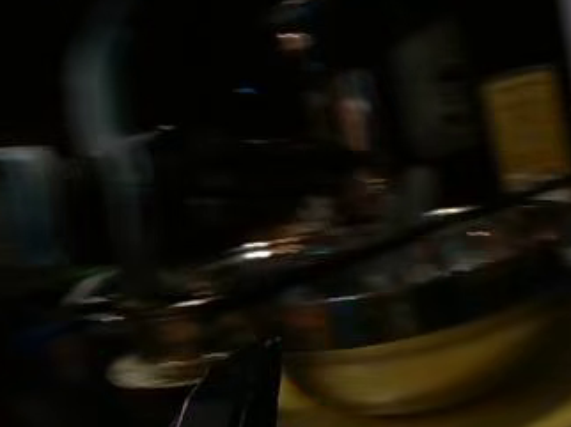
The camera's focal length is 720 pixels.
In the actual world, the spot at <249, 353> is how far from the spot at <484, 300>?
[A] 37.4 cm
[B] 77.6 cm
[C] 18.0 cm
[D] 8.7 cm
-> [C] 18.0 cm
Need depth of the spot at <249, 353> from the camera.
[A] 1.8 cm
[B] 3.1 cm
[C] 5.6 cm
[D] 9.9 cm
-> [D] 9.9 cm
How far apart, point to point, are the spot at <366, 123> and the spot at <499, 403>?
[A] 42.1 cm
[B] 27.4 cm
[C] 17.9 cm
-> [A] 42.1 cm
